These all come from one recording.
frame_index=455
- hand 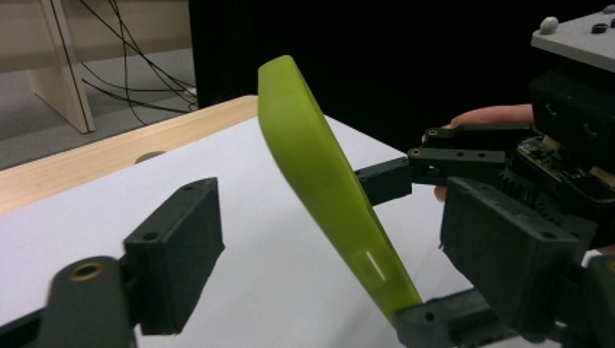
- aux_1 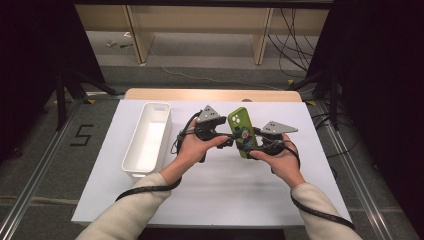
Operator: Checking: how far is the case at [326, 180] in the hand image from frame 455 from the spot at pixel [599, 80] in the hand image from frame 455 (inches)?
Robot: 4.7 in
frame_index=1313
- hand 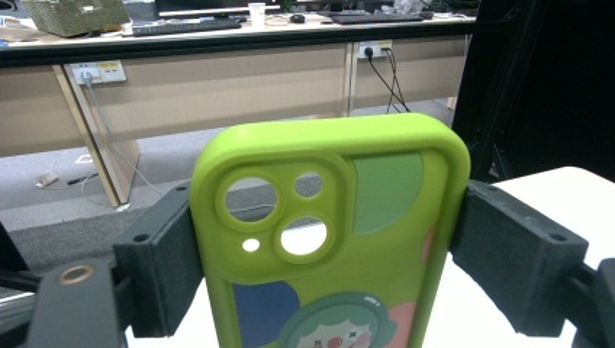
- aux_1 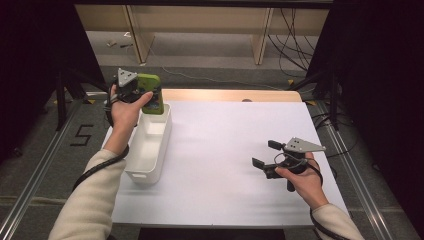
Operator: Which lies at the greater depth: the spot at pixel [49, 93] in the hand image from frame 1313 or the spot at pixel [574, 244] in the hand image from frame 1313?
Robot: the spot at pixel [49, 93] in the hand image from frame 1313
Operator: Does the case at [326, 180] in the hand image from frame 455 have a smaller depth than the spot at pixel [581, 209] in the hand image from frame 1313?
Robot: yes
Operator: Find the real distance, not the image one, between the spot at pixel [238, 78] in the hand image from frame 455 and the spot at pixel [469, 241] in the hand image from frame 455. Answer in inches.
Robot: 53.9 in
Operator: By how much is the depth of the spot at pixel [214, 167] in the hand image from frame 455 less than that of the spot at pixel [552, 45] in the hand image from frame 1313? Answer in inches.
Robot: 28.9 in
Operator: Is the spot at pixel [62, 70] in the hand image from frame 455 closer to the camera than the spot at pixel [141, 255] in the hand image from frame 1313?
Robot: no
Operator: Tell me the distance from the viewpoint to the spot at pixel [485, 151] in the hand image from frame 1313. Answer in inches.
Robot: 53.7 in
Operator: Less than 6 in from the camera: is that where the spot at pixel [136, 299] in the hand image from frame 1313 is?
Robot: yes
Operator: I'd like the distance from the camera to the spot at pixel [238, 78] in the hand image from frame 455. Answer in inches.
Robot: 52.8 in
